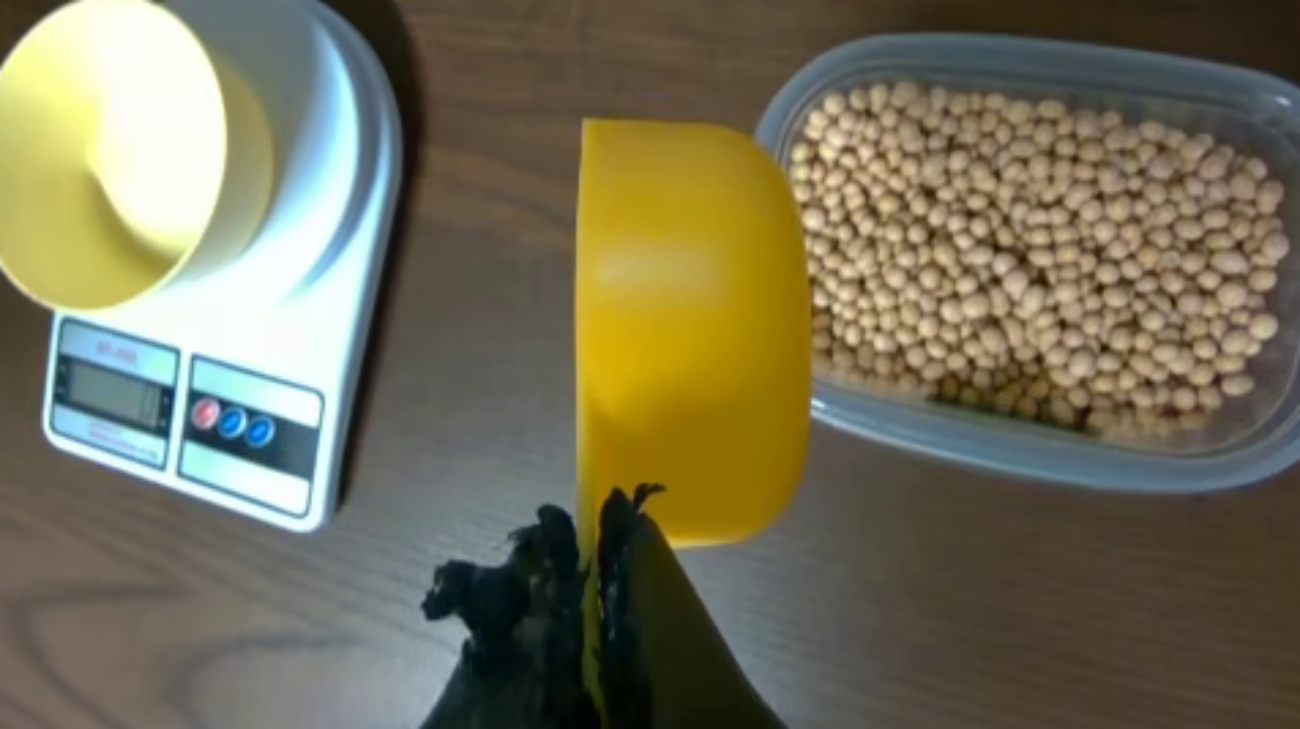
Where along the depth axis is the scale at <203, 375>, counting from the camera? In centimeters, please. About 37.7 centimeters
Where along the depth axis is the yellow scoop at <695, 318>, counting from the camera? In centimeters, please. About 10.8 centimeters
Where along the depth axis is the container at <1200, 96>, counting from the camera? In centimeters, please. About 24.1 centimeters
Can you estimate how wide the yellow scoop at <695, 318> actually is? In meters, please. About 0.030 meters
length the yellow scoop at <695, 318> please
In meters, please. About 0.055 meters
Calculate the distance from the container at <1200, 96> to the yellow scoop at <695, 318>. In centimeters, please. About 21.4 centimeters
